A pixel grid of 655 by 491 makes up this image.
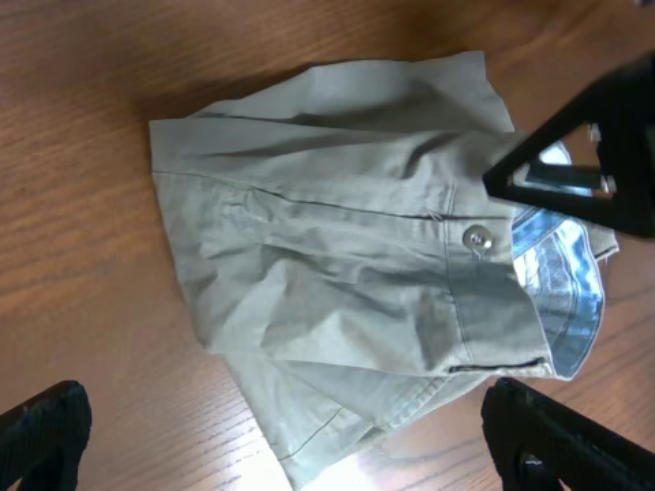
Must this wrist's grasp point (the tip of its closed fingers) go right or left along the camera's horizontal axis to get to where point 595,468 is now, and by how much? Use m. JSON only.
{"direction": "right", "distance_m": 0.047}

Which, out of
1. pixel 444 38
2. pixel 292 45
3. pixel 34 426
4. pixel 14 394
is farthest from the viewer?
pixel 444 38

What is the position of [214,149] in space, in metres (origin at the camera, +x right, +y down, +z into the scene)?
(-0.082, -0.069, 0.314)

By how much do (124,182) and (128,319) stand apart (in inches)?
3.99

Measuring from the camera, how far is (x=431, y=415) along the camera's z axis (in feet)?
1.183

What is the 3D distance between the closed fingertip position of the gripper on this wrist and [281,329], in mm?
212

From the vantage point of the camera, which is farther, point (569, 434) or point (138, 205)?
point (138, 205)

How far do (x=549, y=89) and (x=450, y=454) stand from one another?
322 mm

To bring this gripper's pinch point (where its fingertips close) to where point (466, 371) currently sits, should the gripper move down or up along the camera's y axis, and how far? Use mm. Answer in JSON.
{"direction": "down", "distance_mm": 48}

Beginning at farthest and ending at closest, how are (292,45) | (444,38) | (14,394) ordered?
(444,38) > (292,45) > (14,394)

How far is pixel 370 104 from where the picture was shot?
0.362m

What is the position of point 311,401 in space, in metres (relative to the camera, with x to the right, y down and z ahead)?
(-0.012, 0.114, 0.324)

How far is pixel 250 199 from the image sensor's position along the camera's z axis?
0.304 m

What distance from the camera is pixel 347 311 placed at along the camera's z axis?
0.989 feet

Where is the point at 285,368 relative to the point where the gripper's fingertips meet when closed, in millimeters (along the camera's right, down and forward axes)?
(-21, 55, 224)

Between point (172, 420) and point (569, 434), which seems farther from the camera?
point (172, 420)

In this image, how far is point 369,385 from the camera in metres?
0.314

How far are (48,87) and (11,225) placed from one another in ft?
0.342

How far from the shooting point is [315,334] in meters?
0.300

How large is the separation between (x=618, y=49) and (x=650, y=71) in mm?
330

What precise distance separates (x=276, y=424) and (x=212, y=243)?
0.458 ft

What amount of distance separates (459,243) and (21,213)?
0.304 metres

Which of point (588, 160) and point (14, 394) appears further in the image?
point (588, 160)

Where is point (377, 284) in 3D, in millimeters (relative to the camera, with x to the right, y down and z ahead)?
(33, 27, 307)

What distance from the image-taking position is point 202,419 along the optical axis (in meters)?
0.319

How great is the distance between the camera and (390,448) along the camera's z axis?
0.351m

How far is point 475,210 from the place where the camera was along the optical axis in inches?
11.27
